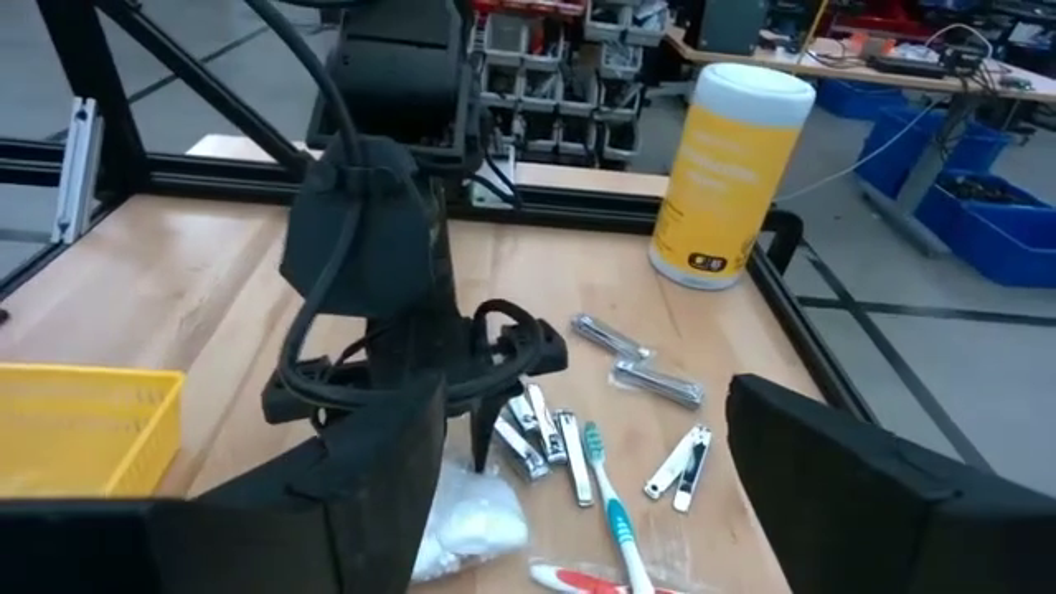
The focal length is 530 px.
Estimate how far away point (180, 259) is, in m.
0.529
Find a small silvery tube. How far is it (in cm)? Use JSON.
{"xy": [632, 373], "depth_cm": 46.4}
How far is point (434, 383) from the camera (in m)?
0.099
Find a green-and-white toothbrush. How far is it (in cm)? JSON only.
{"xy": [617, 517], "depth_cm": 34.3}
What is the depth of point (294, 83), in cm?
317.3
